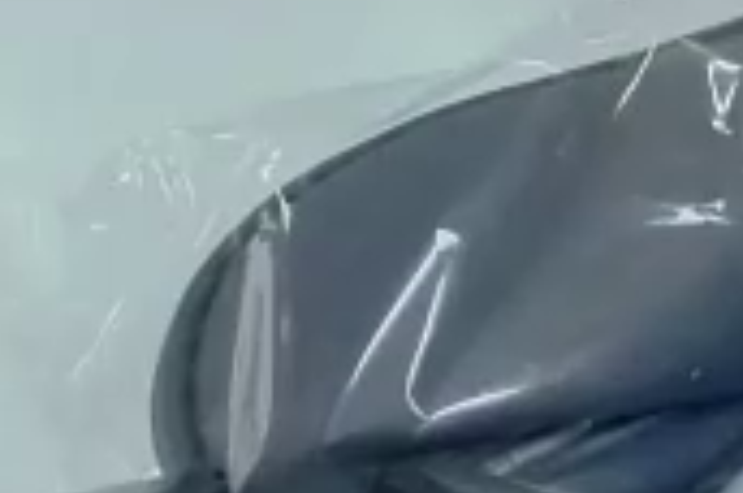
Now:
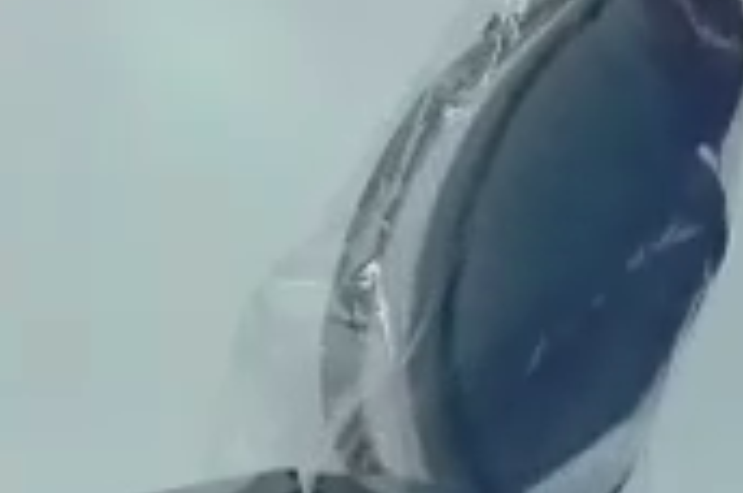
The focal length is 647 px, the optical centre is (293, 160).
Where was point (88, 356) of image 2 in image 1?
[186, 237]
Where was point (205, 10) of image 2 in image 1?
out of view
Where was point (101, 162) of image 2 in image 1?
[281, 63]
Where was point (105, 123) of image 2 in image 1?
[299, 30]
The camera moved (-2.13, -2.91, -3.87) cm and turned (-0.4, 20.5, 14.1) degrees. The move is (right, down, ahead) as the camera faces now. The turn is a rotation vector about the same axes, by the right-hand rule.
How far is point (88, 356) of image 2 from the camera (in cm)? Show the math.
Match in image 1: (186, 237)
Lens distortion: too large to triangulate
Depth ≈ 20.9 cm
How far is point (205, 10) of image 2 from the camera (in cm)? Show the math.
Match in image 1: out of view, so can't triangulate
Depth ≈ 41.3 cm
